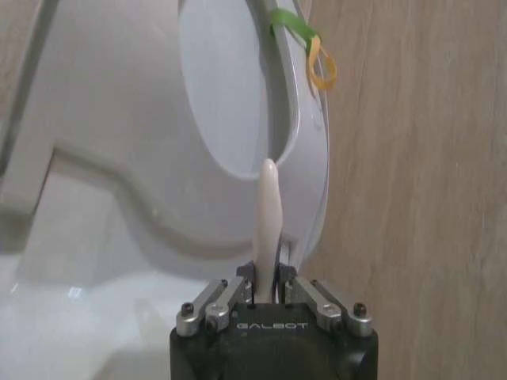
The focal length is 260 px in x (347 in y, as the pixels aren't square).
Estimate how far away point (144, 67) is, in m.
0.247
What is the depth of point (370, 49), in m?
0.799
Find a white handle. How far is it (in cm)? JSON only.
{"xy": [270, 217], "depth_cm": 18.1}
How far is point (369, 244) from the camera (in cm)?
66.8
